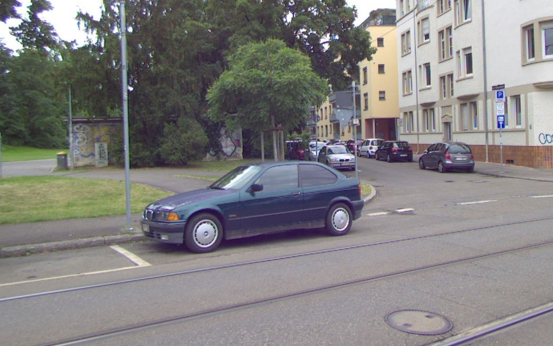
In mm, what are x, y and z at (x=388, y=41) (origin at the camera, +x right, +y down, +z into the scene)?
(12157, -13662, 48806)

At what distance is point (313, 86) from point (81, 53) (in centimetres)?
1158

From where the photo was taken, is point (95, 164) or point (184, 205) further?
point (95, 164)

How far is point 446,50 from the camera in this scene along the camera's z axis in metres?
31.5

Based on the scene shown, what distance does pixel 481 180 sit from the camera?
693 inches

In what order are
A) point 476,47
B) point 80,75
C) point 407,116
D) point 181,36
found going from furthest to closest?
point 407,116, point 476,47, point 181,36, point 80,75

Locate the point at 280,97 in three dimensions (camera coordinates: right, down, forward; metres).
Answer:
(0.13, -2.28, 14.38)

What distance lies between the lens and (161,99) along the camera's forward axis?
894 inches

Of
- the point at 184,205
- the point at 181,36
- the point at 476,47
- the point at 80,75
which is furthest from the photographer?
the point at 476,47

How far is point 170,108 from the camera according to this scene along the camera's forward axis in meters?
24.0

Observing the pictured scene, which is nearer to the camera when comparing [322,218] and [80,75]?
[322,218]

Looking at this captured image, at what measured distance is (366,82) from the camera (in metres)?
49.5

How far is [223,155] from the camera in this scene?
25.5 m

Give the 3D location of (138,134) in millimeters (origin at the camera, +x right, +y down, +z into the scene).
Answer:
(-6859, -1844, 22994)

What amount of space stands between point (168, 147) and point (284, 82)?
9.36 metres

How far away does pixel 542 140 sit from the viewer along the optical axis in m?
22.7

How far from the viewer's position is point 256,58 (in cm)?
1503

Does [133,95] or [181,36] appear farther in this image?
[181,36]

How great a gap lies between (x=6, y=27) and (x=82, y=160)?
1309cm

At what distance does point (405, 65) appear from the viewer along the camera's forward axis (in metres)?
38.4

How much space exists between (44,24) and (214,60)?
20.5m

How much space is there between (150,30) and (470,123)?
20.1m

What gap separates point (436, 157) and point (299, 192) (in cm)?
1813
